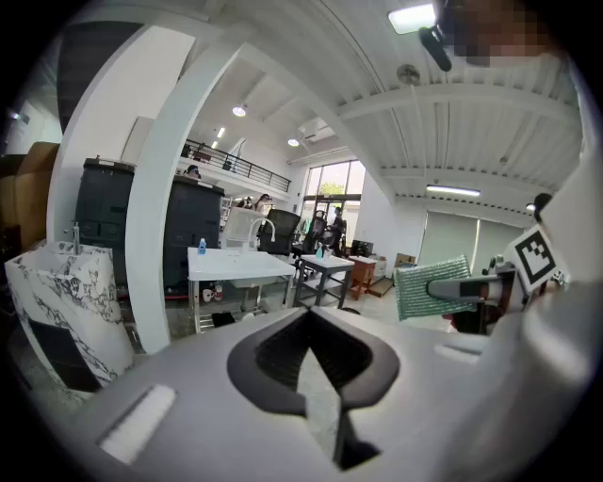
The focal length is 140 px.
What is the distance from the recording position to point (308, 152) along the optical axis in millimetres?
6108

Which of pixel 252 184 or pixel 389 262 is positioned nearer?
pixel 389 262

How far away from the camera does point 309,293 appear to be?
2.044m

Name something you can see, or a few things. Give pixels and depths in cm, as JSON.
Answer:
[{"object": "scrubber", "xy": [413, 293], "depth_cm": 18.7}]

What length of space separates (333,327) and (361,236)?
17.579 feet

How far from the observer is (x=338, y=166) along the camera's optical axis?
600.8cm

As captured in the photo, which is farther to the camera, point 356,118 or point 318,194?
point 318,194

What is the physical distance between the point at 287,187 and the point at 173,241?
7.240 m

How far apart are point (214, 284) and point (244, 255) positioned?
43.1cm

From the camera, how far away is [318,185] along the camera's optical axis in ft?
21.655

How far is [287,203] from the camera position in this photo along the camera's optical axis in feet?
23.957

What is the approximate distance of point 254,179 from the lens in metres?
6.219

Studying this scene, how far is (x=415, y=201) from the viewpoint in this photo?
12.902ft

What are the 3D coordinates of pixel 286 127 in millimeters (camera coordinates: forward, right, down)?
(5054, -710, -4756)

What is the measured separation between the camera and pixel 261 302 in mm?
1397

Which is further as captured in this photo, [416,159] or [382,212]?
[382,212]

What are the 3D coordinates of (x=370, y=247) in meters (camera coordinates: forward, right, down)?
(4.362, 2.187, 0.246)

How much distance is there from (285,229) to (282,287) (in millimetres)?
792
